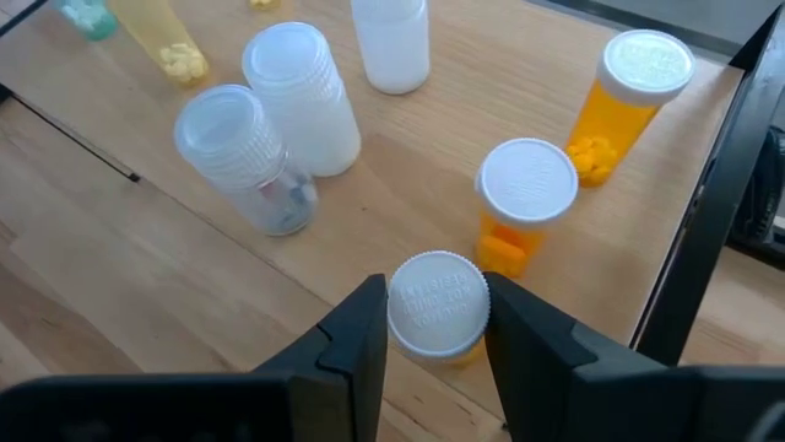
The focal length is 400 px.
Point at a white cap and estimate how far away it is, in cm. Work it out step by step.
Position in the image: (439, 298)
Endpoints: (439, 251), (439, 357)
Apparent span = 357 - 251 = 106 px
Actual span ~ 2.6 cm
Depth = focal length * actual span / apparent span = 400 * 2.6 / 106 = 9.8 cm
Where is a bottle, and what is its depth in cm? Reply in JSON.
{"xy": [227, 139], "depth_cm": 13.0}
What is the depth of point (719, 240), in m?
0.127
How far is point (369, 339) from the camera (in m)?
0.075
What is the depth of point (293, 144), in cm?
16.5
